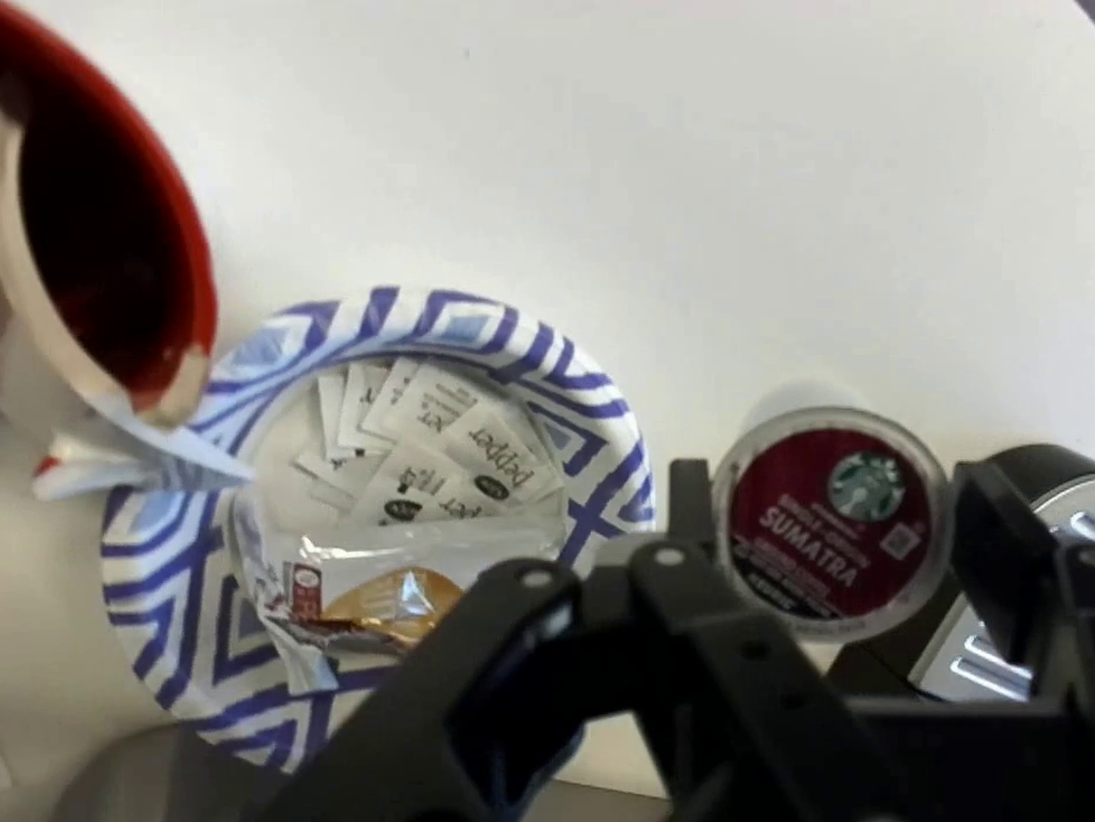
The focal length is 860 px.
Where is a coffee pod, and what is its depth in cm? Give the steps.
Position in the image: (827, 535)
Endpoints: (831, 406), (831, 643)
Span in pixels = 643 - 406 = 237 px
Physical span ≈ 4.4 cm
Depth = focal length × physical span / span in pixels = 860 × 4.4 / 237 = 16.0 cm
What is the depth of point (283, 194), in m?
0.24
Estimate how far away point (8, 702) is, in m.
0.25
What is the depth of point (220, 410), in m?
0.21
